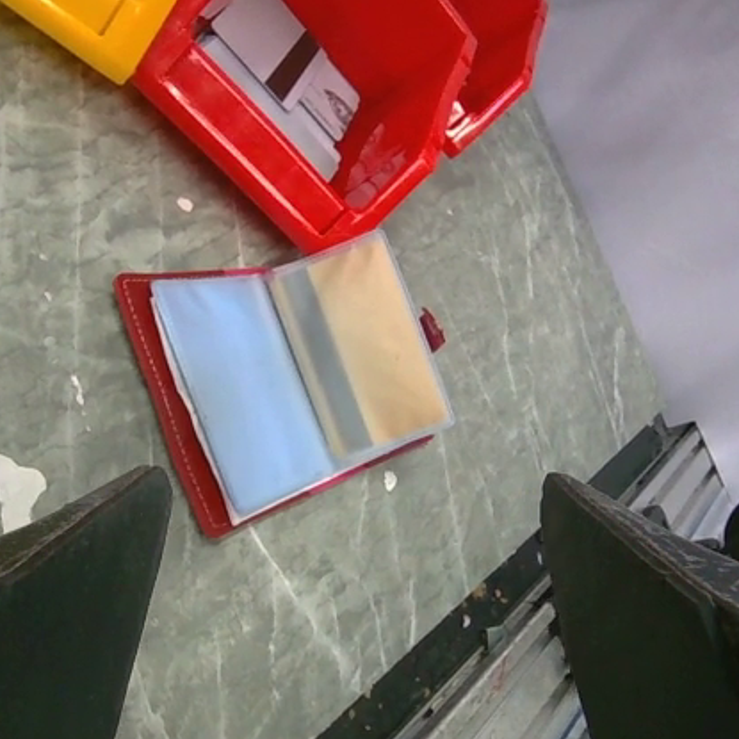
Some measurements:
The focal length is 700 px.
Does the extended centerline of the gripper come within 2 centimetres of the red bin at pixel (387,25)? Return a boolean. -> False
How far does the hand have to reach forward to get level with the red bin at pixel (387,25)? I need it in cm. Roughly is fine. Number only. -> 34
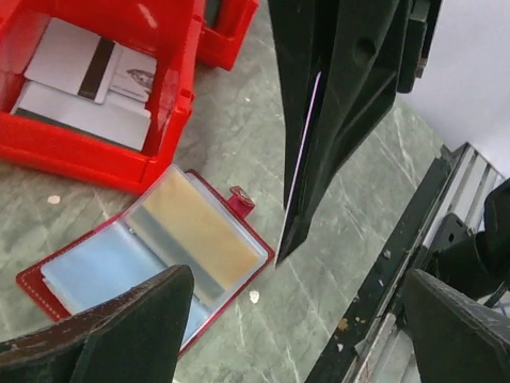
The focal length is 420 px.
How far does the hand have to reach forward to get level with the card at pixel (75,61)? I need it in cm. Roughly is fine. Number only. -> 23
